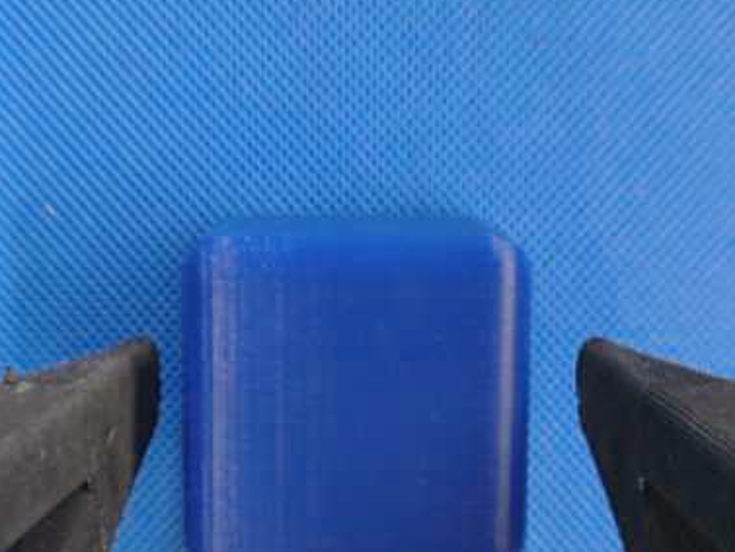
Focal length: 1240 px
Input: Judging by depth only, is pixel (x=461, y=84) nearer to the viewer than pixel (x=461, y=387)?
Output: No
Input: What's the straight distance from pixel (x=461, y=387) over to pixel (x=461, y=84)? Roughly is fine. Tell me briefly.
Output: approx 54 mm
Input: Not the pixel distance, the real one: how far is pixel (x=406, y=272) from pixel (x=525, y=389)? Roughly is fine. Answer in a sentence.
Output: It comes to 20 mm.
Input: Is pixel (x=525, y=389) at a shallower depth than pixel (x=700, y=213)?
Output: Yes
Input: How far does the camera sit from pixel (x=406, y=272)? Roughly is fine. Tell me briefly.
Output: Maybe 140 mm.
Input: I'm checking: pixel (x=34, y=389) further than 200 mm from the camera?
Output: No
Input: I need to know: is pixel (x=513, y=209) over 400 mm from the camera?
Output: No
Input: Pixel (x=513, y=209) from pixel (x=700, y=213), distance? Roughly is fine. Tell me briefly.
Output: Close to 27 mm.
